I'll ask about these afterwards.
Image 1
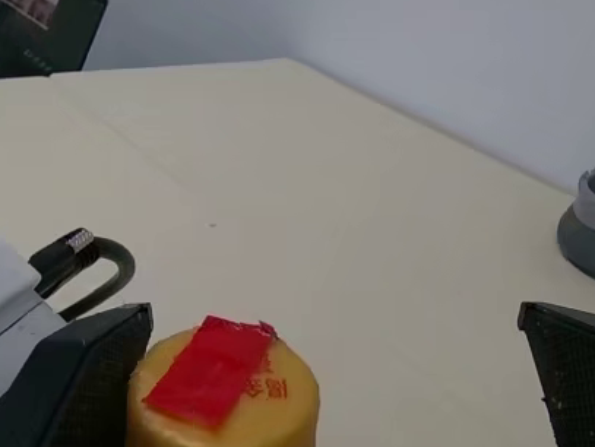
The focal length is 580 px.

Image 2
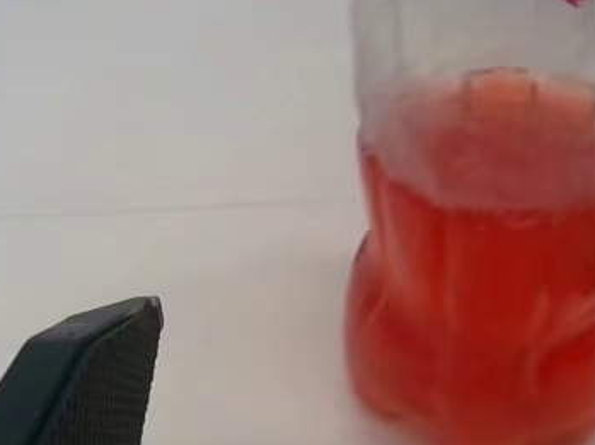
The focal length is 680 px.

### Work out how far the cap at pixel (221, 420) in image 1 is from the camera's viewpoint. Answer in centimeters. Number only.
8

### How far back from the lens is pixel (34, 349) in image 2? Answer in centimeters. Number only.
8

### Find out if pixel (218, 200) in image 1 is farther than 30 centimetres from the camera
yep

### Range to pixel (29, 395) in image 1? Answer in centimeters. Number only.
6

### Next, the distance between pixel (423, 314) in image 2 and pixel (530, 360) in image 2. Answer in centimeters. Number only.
2

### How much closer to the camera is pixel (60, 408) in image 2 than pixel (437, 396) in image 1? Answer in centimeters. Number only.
26

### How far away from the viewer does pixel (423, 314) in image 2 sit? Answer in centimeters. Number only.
13

